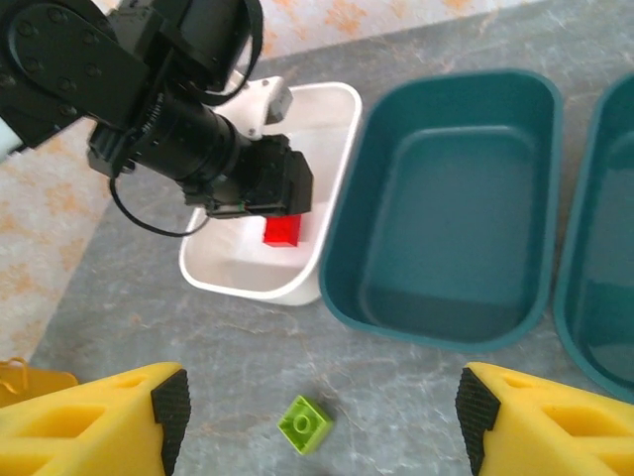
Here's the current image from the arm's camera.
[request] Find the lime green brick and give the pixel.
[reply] <305, 424>
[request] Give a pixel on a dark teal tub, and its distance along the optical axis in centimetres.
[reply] <446, 198>, 36.8 centimetres
